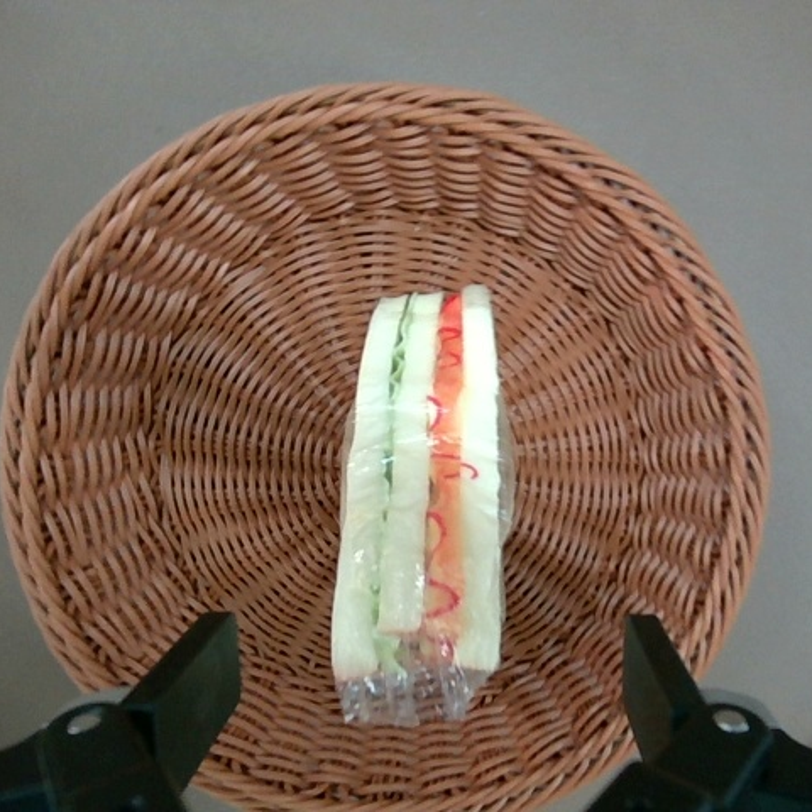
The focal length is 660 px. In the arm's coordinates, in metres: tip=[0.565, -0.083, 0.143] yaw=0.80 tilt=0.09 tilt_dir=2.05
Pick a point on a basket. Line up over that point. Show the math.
Basket: at (161, 339)
Spot straight below the gripper: (439, 593)
Gap right in the picture ≈ -0.122 m
Gap up in the picture ≈ 0.077 m
Picture right, in the arm's axes = (cos(yaw), sin(yaw)) = (cos(0.80), sin(0.80)) = (0.697, 0.717)
Picture up, in the arm's axes = (-sin(yaw), cos(yaw)) = (-0.717, 0.697)
Move = gap right × picture right + gap up × picture up = -0.122 × (0.697, 0.717) + 0.077 × (-0.717, 0.697) = (-0.140, -0.034) m
Goal = tip + move = (0.565, -0.083) + (-0.140, -0.034) = (0.425, -0.117) m
Length of the move = √((-0.140)² + (-0.034)²) = 0.144 m
Lined up before the move (within 0.02 m)? 0.144 ≥ 0.02, so no
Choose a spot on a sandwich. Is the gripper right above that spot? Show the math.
Sandwich: at (425, 508)
Spot straight below the gripper: (439, 593)
Gap right in the picture ≈ -0.004 m
Gap up in the picture ≈ 0.021 m
Picture right, in the arm's axes = (cos(yaw), sin(yaw)) = (cos(0.80), sin(0.80)) = (0.697, 0.717)
Picture up, in the arm's axes = (-sin(yaw), cos(yaw)) = (-0.717, 0.697)
Move = gap right × picture right + gap up × picture up = -0.004 × (0.697, 0.717) + 0.021 × (-0.717, 0.697) = (-0.018, 0.012) m
Goal = tip + move = (0.565, -0.083) + (-0.018, 0.012) = (0.547, -0.071) m
Length of the move = √((-0.018)² + 0.012²) = 0.022 m
Lined up (within 0.02 m)? 0.022 ≥ 0.02, so no
